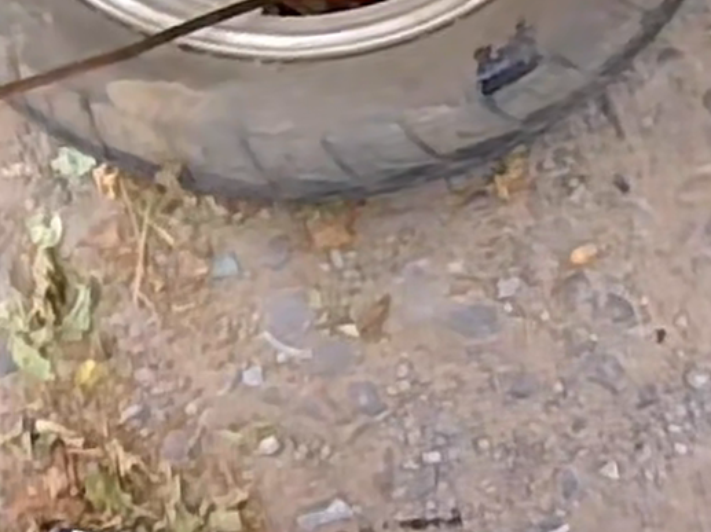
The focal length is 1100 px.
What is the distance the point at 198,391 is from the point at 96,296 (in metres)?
0.071

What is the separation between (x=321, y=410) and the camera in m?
0.566

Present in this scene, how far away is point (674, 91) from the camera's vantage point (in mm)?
563

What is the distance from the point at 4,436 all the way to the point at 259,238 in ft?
0.551

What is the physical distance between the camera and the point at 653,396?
55.4cm

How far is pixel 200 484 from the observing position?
1.855 ft

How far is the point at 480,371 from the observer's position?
559 mm

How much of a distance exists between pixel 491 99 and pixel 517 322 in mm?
129

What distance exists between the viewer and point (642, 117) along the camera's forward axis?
56.2 cm

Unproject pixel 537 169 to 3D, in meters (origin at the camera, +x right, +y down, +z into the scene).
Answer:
(0.093, -0.048, 0.564)

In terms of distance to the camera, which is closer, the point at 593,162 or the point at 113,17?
the point at 113,17

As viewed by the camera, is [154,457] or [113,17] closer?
[113,17]

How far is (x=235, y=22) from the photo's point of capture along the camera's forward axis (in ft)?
1.645

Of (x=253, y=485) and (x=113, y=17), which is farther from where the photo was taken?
(x=253, y=485)

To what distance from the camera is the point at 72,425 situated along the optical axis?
0.567m

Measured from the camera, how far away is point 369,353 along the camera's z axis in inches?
22.13

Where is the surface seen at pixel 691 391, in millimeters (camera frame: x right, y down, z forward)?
(172, 64, 553)

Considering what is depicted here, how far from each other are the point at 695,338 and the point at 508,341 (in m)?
0.096

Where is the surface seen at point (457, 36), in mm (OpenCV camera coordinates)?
(44, -97, 483)

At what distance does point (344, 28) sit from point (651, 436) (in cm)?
25.4

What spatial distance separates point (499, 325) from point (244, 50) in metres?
0.185
